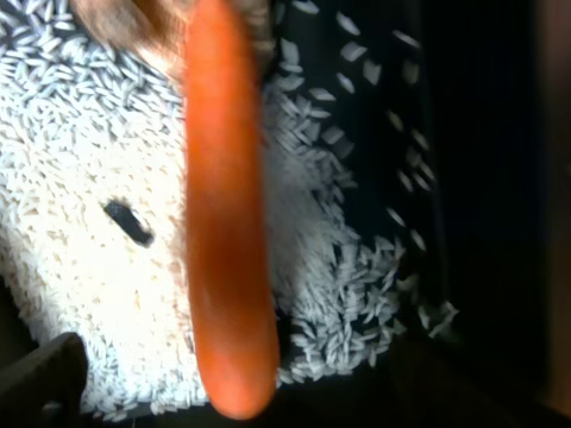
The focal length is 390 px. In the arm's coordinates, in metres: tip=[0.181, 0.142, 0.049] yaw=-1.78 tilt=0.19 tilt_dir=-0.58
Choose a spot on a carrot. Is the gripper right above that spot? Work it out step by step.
Carrot: at (228, 277)
Going straight down, the gripper lands at: (233, 312)
Gap right in the image ≈ -0.001 m
Gap up in the image ≈ 0.011 m
Image right, in the arm's axes = (cos(yaw), sin(yaw)) = (cos(-1.78), sin(-1.78)) = (-0.208, -0.978)
Image up, in the arm's axes = (-sin(yaw), cos(yaw)) = (0.978, -0.208)
Move = gap right * image right + gap up * image up = -0.001 * (-0.208, -0.978) + 0.011 * (0.978, -0.208) = (0.011, -0.001) m
New position = tip + move = (0.181, 0.142) + (0.011, -0.001) = (0.192, 0.141) m
Distance to move = sqrt(0.011^2 + (-0.001)^2) = 0.011 m
Lined up (within 0.02 m)? 0.011 < 0.02, so yes
